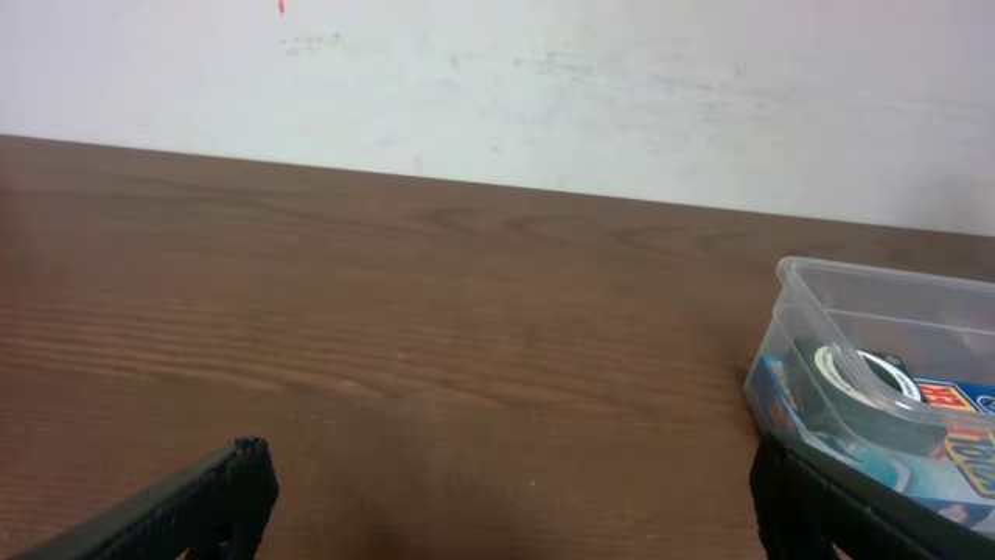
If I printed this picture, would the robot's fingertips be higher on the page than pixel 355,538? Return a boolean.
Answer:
True.
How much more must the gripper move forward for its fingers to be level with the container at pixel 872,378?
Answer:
Something like 124 millimetres.
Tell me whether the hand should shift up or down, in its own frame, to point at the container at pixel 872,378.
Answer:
You'd move down.
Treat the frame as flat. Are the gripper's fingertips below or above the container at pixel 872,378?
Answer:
In the frame, the gripper's fingertips are below the container at pixel 872,378.
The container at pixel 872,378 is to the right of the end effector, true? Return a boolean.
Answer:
True
